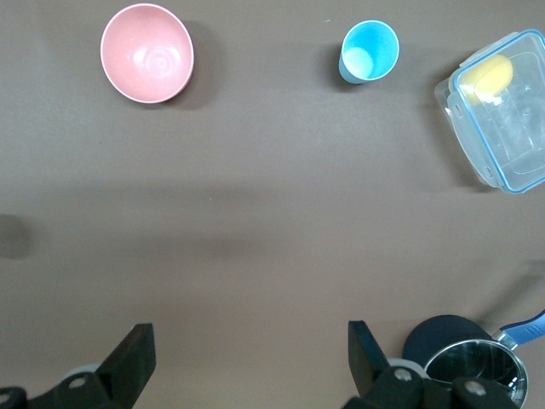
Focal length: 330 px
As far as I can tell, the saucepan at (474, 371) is 55.5 cm from the camera.
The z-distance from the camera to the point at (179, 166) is 54.5 cm.
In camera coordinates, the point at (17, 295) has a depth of 58.9 cm.
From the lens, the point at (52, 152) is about 54.4 cm away.
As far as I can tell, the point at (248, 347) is 60.1 cm from the camera.
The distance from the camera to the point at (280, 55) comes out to 51.4 cm.
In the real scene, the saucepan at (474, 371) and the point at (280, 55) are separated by 61.5 cm, point to point.
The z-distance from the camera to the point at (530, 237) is 55.7 cm.
